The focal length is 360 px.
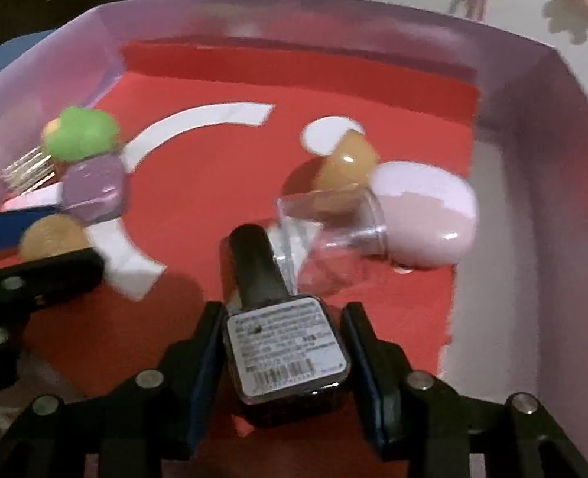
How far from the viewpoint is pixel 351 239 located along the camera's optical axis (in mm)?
129

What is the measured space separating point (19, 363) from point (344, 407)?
13.8 centimetres

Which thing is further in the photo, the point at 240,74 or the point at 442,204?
the point at 240,74

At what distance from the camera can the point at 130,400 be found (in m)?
0.069

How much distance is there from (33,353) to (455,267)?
18.6 cm

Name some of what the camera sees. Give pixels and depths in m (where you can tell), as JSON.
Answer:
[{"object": "black nail-polish bottle", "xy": [285, 336], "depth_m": 0.101}, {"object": "clear cup", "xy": [334, 229]}]

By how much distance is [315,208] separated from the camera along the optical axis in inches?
5.26

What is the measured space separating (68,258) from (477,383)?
166 millimetres

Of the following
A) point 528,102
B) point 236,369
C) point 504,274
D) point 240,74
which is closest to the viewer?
point 236,369

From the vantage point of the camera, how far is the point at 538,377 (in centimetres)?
11.4

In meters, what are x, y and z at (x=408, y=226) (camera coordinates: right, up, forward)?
(0.044, 0.004, 0.135)

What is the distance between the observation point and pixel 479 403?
0.245ft

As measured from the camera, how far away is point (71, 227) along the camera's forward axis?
0.466ft

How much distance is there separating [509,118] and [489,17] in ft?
3.346

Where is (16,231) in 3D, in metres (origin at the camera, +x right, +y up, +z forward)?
(-0.135, 0.002, 0.139)

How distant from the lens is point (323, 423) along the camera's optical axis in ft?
0.364

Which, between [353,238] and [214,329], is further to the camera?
[353,238]

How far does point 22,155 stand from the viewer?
0.187 m
